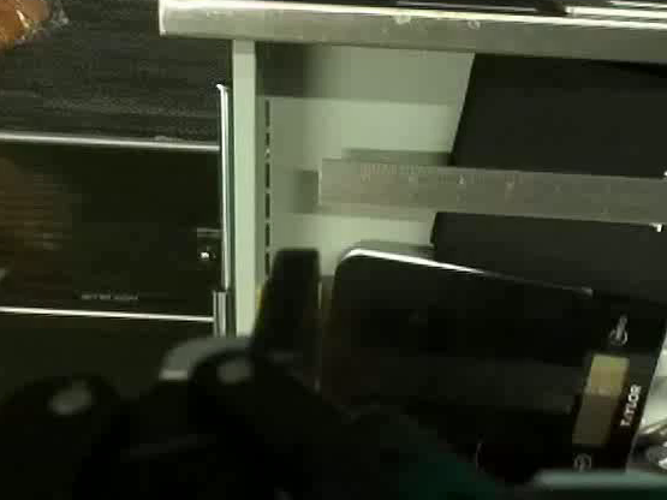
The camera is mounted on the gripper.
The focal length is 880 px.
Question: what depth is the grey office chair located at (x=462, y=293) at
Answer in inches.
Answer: No grey office chair in view.

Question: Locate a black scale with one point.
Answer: (x=471, y=349)

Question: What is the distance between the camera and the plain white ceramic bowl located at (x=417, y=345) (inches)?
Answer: Not in view.

